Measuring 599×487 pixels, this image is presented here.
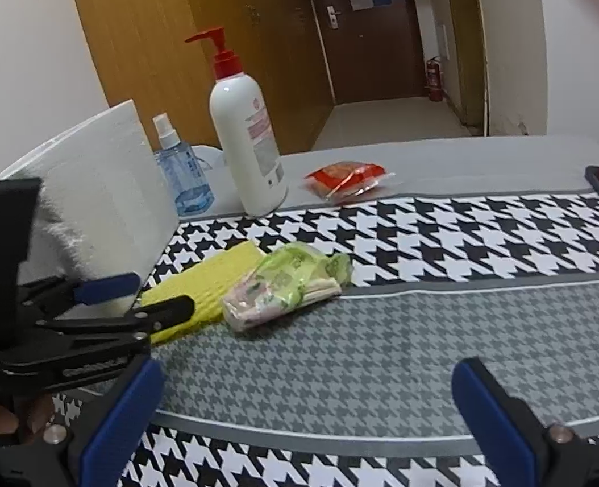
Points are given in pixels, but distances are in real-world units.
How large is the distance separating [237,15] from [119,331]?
180.8cm

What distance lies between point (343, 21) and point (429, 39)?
0.91 m

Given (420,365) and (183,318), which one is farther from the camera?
(183,318)

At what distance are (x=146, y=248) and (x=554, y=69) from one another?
4.257 ft

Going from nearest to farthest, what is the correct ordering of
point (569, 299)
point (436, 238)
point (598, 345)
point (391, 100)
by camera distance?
point (598, 345) → point (569, 299) → point (436, 238) → point (391, 100)

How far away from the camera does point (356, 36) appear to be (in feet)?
10.35

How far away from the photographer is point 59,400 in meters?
0.21

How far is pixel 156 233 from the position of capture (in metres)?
0.34

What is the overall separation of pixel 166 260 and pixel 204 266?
80 mm

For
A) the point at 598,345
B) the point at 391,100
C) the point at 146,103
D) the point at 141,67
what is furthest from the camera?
the point at 391,100

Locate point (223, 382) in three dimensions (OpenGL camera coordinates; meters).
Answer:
(-0.048, -0.087, -0.205)

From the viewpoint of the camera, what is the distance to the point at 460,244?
255mm

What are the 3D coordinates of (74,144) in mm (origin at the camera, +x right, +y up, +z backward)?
(-171, 77, -216)

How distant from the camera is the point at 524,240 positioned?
0.780 ft

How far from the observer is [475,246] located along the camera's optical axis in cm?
24.9

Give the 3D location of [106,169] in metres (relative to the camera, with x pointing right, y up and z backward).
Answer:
(-0.161, 0.063, -0.254)

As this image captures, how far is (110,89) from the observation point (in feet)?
4.51

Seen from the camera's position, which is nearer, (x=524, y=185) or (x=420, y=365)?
(x=420, y=365)

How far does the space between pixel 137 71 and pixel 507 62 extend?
1678 millimetres

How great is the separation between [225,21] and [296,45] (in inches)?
49.27

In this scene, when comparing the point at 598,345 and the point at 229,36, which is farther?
the point at 229,36

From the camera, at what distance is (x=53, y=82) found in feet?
3.57

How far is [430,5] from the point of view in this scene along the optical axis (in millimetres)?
2754
